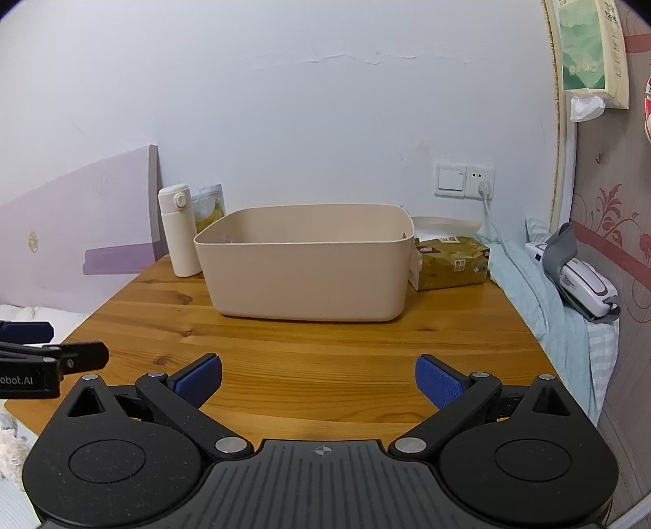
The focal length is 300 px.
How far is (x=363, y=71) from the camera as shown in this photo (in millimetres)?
612

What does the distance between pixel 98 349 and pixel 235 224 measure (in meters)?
0.390

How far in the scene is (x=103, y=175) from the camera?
0.742 metres

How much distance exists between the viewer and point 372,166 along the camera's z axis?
72.7 centimetres

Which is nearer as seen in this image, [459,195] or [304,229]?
[304,229]

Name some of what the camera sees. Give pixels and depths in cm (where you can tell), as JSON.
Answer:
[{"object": "plugged cable", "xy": [484, 191]}, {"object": "beige plastic bin", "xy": [305, 273], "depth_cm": 35.7}, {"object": "clear pouch", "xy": [210, 206]}, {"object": "white flask", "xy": [179, 232], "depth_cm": 52.2}, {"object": "gold tissue pack", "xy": [452, 265], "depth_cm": 44.4}, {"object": "wooden table", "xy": [326, 346], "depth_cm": 36.2}]

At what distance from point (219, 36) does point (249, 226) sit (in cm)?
59.1

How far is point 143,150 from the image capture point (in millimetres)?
714

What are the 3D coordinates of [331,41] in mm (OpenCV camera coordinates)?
(25, -615, 579)

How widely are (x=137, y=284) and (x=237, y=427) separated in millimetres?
447

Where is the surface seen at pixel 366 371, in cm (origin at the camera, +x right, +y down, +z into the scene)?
(5.0, 9.2, 32.1)

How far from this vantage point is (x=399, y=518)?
1.49 inches

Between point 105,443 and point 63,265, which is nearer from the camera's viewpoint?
point 105,443

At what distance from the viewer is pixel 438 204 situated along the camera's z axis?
2.458ft

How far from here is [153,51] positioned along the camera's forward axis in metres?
0.601

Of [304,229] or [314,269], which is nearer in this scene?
[314,269]

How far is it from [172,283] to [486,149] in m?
0.816

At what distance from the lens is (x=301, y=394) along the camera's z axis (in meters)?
0.296
